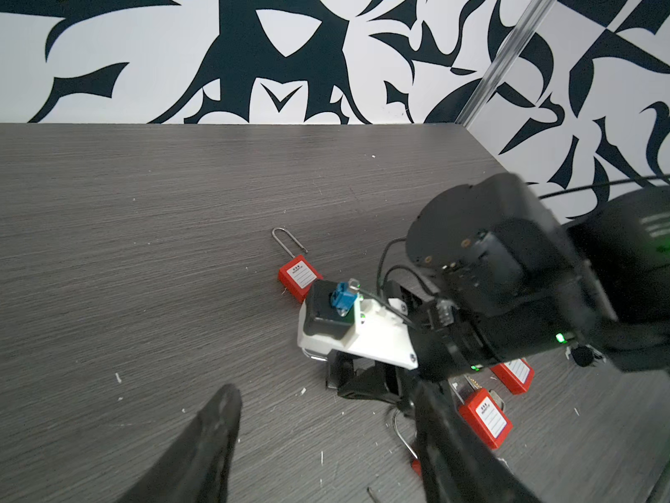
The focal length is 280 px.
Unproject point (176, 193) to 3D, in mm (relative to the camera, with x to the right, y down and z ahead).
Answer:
(-231, -79, 395)

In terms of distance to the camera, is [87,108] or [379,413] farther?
[87,108]

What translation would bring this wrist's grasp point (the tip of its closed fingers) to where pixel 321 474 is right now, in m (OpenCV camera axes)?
(-0.009, 0.149, 0.177)

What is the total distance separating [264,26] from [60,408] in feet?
1.742

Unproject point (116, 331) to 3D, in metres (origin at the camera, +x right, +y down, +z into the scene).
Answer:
(-0.223, 0.076, 0.280)

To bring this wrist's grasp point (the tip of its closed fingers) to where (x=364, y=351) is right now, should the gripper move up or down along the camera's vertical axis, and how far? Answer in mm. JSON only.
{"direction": "down", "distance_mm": 22}

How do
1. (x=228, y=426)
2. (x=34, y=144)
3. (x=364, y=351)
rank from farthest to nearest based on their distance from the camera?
(x=34, y=144), (x=364, y=351), (x=228, y=426)

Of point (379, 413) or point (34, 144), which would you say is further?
point (34, 144)

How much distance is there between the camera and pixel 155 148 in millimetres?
428

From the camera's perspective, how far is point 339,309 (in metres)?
0.210

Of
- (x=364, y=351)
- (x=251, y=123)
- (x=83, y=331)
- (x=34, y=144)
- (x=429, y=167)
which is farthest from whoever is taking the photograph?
(x=429, y=167)

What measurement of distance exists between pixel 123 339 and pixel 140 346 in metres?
0.018

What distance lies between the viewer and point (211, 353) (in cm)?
29.7

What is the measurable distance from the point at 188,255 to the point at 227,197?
0.362 feet

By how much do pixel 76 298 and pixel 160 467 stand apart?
32.2cm

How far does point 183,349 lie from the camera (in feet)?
0.955

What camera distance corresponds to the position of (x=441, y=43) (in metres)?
0.640

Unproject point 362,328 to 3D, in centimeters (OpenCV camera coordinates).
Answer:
(2.1, 5.7, 22.5)

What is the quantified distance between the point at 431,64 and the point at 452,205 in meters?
0.658

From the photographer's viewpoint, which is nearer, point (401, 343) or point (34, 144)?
point (401, 343)

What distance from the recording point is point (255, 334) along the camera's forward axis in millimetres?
323

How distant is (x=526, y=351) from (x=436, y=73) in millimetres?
710

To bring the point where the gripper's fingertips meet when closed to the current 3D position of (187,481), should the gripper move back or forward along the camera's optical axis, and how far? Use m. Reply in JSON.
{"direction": "back", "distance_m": 0.033}

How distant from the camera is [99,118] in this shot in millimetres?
431

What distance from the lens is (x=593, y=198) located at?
67.3 cm

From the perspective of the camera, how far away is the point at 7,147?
13.79 inches

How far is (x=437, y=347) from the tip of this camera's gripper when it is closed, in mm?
148
